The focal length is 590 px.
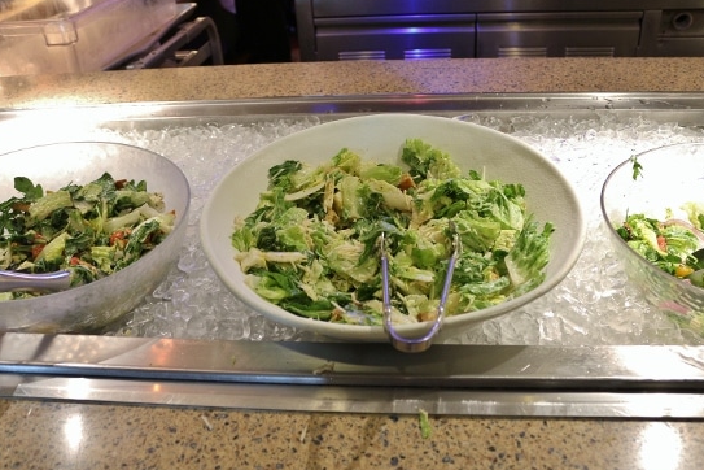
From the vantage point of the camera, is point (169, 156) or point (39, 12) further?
point (39, 12)

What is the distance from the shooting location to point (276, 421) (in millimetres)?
638

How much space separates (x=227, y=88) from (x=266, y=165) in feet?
1.67

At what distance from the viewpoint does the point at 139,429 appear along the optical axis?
2.10ft

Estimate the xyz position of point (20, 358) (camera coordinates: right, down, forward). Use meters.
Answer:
(-0.40, 0.15, 0.71)

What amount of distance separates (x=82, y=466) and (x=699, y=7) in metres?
2.88

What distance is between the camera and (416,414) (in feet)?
2.08

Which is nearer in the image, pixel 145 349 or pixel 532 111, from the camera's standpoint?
pixel 145 349

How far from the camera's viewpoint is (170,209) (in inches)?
37.9

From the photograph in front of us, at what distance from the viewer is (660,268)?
2.37ft

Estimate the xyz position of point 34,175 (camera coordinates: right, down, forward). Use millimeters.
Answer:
(-573, -106, 1065)

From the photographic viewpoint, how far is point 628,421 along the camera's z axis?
0.61 meters

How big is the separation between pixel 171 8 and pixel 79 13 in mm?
637

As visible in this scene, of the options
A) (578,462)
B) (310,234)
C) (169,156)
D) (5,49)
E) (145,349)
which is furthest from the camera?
(5,49)

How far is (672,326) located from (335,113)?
745 millimetres

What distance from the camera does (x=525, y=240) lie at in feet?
2.46

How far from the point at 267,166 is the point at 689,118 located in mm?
796

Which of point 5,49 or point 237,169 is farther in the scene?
point 5,49

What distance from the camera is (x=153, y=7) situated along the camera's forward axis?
2356 millimetres

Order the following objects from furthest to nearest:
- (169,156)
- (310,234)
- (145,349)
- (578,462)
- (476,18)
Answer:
(476,18), (169,156), (310,234), (145,349), (578,462)

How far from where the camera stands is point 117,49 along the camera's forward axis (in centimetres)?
217

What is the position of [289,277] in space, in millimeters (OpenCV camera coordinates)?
(-79, 53, 748)

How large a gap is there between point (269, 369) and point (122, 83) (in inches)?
42.6
